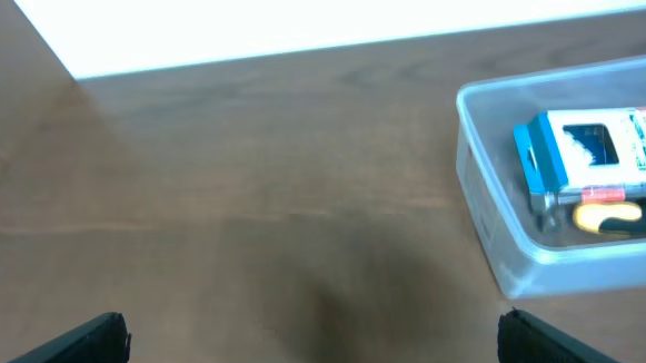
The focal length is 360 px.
In which lateral direction, left or right, does the yellow-and-black handle seen at <618, 217> sit relative to the gripper? Tell me briefly.
The yellow-and-black handle seen at <618, 217>? right.
If the hand keeps moving straight where it points, how far until the fingertips are level with the yellow-and-black handle seen at <618, 217>? Round it. Tell me briefly.
Estimated 20 centimeters.
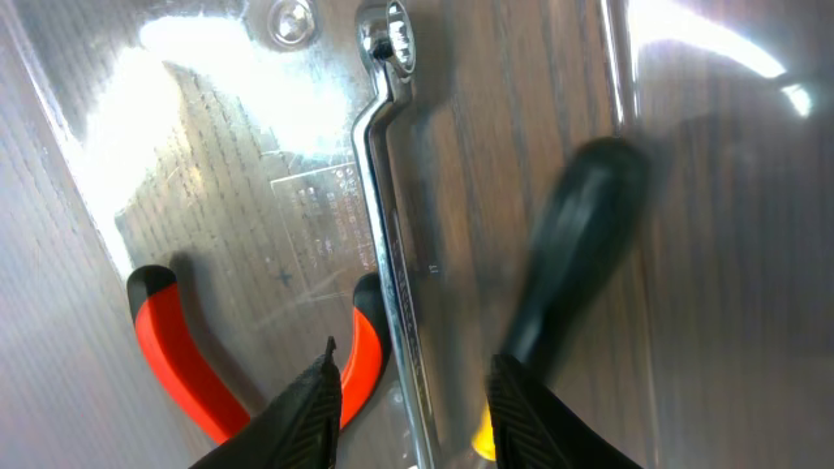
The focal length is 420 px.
In which lateral direction, left or right, does the red pliers seen at <186, 377> sit relative to the gripper? Tell me briefly.
The red pliers seen at <186, 377>? left.
If the hand keeps moving straight where it points, how far until the fingertips are level with the chrome wrench seen at <386, 37>? Round it. Tell me briefly.
Estimated 5 centimeters.
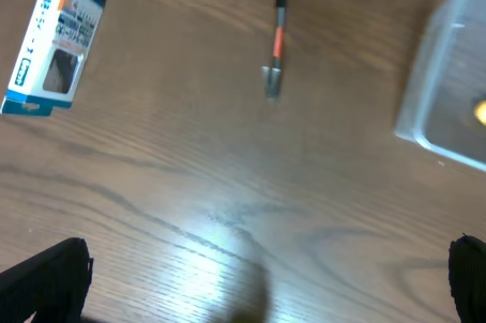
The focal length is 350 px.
In which lateral direction, left or right, does the blue-and-white box seen at <67, 11> sit relative to the gripper? Tell me briefly.
The blue-and-white box seen at <67, 11>? left.
If the hand keeps moving straight where it points, how far until the fingertips are level with the blue-and-white box seen at <67, 11>? Round it. Tell me briefly.
Estimated 30 centimeters.
